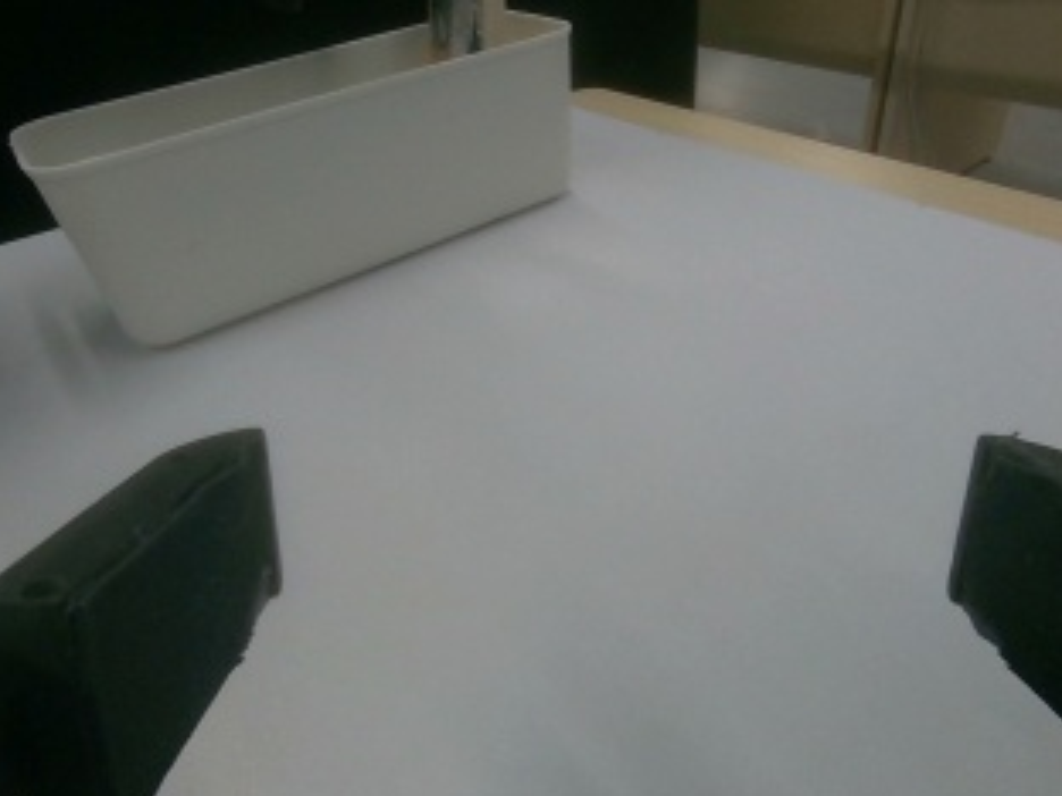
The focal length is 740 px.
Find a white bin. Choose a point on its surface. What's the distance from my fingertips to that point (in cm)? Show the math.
Where the fingertips would meet: pixel (602, 451), depth ≈ 11.2 cm
White bin: pixel (246, 181), depth ≈ 33.9 cm
Ahead = object depth - fingertip depth = 33.9 - 11.2 = 22.7 cm
Right of the fingertips ≈ -14.5 cm
Down from the fingertips ≈ -11.1 cm
Total distance = √(ahead² + right² + down²) = √(22.7² + (-14.5)² + (-11.1)²) = 29.1 cm
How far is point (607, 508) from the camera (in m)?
0.25
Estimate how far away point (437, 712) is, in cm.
19.9
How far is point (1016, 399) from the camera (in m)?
0.27
